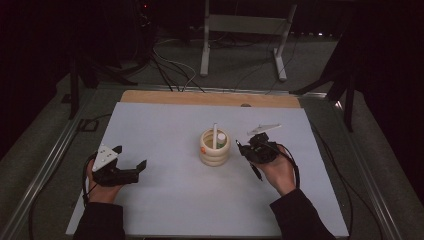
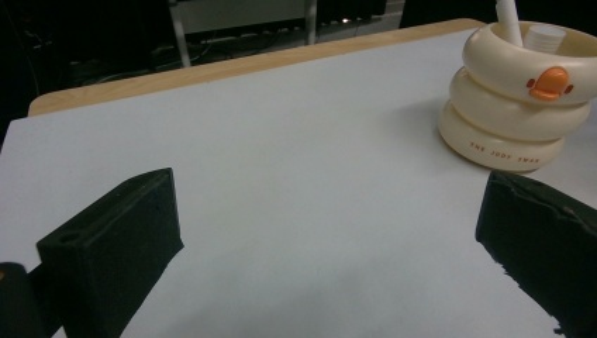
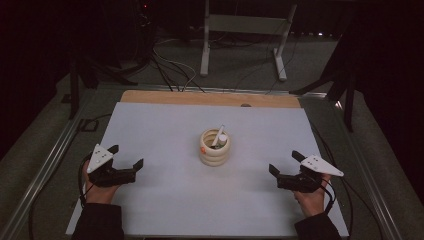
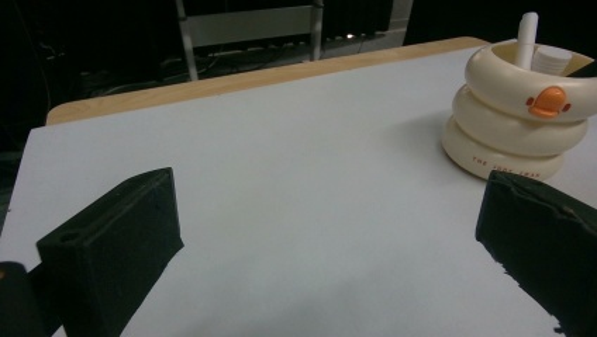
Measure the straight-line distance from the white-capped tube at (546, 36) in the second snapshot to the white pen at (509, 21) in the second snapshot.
3.3 cm.
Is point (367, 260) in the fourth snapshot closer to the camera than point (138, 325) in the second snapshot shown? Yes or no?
No.
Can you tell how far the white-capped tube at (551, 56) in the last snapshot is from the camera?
24.7 cm.
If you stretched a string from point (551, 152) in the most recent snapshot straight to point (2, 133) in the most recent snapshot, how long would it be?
152.1 cm.
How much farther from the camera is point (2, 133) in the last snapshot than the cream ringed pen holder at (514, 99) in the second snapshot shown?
86.4 cm.
